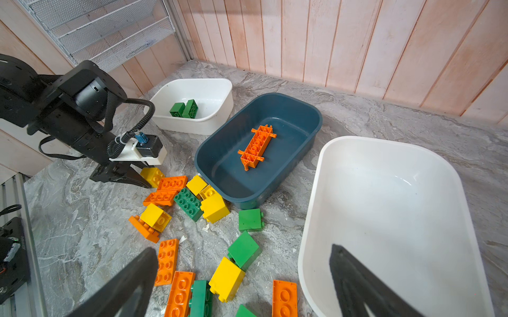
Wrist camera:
Operator: Would it be accurate to say the yellow brick seen at (152,174) is farther from the camera than the yellow lego seen at (226,280)?
Robot: yes
Operator: Would the yellow brick seen at (152,174) need a longer hook than the yellow lego seen at (226,280) to pull it in to the camera?
Robot: yes
